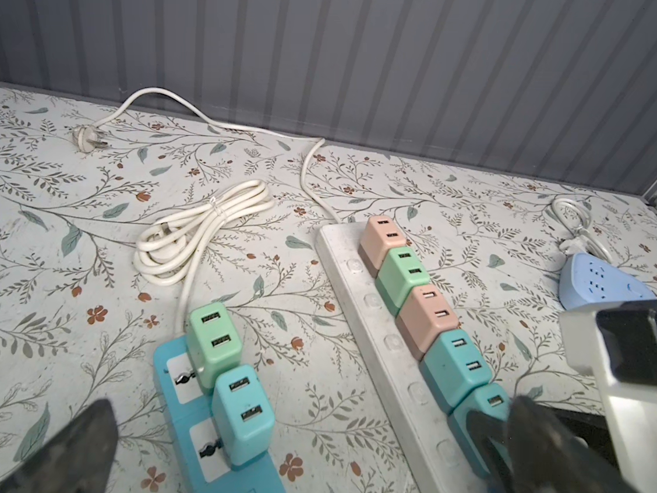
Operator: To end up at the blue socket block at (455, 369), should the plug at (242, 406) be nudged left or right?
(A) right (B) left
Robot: A
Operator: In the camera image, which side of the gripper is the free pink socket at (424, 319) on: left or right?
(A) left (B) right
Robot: B
